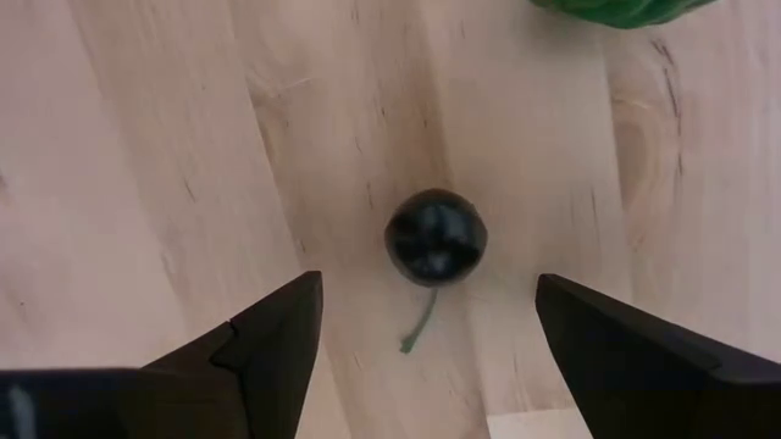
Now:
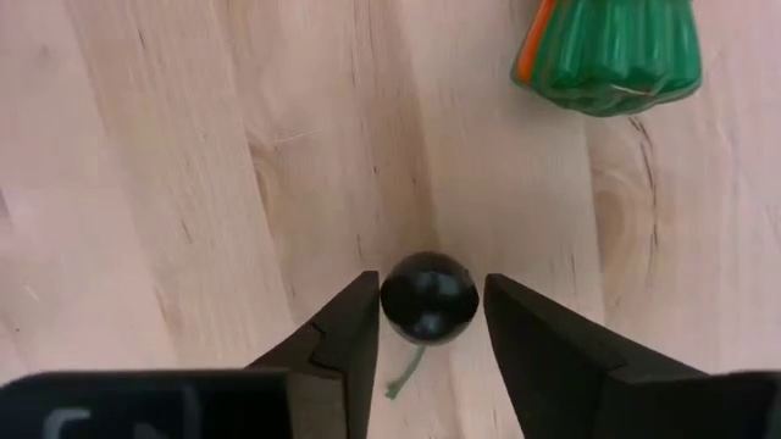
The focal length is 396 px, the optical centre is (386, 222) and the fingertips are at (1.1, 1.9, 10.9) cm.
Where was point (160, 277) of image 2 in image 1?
[165, 240]
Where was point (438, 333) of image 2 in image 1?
[447, 274]
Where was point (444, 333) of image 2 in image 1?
[453, 273]
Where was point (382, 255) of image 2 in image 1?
[392, 201]
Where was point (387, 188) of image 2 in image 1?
[396, 131]
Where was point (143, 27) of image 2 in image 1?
out of view
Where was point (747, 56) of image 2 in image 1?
out of view
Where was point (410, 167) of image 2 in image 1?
[420, 107]
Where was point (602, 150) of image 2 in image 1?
[622, 78]
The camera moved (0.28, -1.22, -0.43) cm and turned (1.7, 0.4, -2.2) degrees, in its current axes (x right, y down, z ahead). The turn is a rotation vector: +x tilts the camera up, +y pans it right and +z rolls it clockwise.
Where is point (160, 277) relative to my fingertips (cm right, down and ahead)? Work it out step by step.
Same point in image 1: (165, 240)
Lens distortion: small
With the camera's turn undone = (165, 240) rotated by (-1.7, -0.4, 2.2) degrees = (160, 243)
Shift in y = 243 − 277 = -34 px
Pixels from centre = 243 − 222 = 21 px
Depth = (focal length × move down − pixels from centre × move ahead) / shift = (396 × (-1.22) − 21 × (-0.43)) / (-34) = (-483.12 − (-9.03)) / (-34) = -474.09 / (-34) = 13.9 cm
Right of the camera = (x − centre x) × depth / focal length = (160 − 386) × 13.9 / 396 = -7.9 cm
Down from the camera = (y − centre y) × depth / focal length = (277 − 222) × 13.9 / 396 = 1.9 cm
Offset = (right, down, depth) − fingertips = (-7.9, 1.9, 13.9) − (1.1, 1.9, 10.9) = (-9.0, 0.0, 3.0) cm
Between the fingers? no
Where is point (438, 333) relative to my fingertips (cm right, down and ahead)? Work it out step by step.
Same point in image 1: (447, 274)
Lens distortion: small
With the camera's turn undone = (447, 274) rotated by (-1.7, -0.4, 2.2) degrees = (442, 288)
Shift in y = 288 − 333 = -45 px
Pixels from centre = 288 − 222 = 66 px
Depth = (focal length × move down − pixels from centre × move ahead) / shift = (396 × (-1.22) − 66 × (-0.43)) / (-45) = (-483.12 − (-28.38)) / (-45) = -454.74 / (-45) = 10.1 cm
Right of the camera = (x − centre x) × depth / focal length = (438 − 386) × 10.1 / 396 = 1.3 cm
Down from the camera = (y − centre y) × depth / focal length = (333 − 222) × 10.1 / 396 = 2.8 cm
Offset = (right, down, depth) − fingertips = (1.3, 2.8, 10.1) − (1.1, 1.9, 10.9) = (0.2, 0.9, -0.8) cm
Between the fingers? yes
